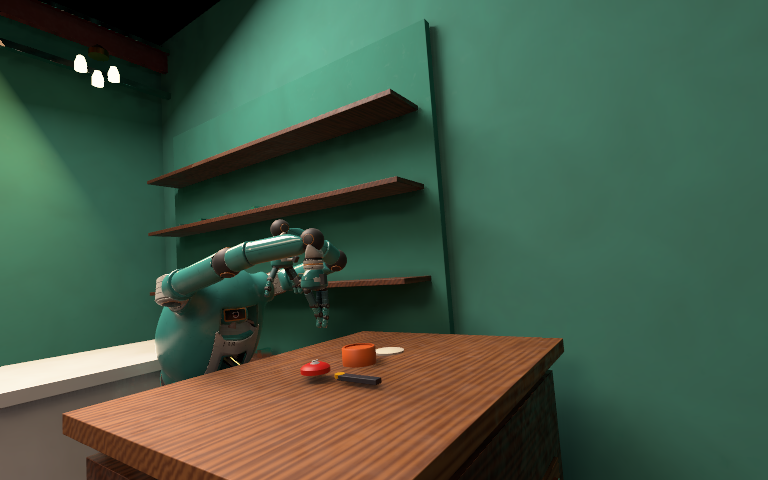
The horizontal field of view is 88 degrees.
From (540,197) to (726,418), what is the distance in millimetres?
993

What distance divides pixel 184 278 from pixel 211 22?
107.18 inches

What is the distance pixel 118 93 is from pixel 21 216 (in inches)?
48.68

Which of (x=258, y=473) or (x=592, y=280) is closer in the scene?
(x=258, y=473)

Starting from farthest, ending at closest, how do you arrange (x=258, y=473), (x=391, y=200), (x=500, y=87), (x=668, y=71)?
(x=391, y=200)
(x=500, y=87)
(x=668, y=71)
(x=258, y=473)

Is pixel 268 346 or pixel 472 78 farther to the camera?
pixel 268 346

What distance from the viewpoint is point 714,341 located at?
4.463 feet

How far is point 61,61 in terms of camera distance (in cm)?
283.5

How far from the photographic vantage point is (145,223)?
335.0cm

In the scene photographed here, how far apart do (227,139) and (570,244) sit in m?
2.402

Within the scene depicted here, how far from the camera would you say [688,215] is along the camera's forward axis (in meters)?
1.409

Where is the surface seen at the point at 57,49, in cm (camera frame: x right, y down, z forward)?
(-244.7, -142.8, 296.1)

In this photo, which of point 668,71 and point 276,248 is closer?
point 276,248

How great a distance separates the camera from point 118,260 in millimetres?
3153

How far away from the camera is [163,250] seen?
3449 millimetres

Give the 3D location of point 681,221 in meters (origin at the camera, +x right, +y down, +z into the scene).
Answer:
(1.069, -0.066, 1.420)

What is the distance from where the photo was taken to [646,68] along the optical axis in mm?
1490

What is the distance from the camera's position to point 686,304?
1.406 meters

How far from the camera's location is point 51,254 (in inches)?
110.51

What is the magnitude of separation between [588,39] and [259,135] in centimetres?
198.7

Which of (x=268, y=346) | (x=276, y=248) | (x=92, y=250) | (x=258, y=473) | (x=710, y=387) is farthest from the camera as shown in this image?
(x=92, y=250)

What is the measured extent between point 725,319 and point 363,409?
1.308 metres

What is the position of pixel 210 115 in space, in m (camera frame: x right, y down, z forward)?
(-1.371, -0.984, 3.122)
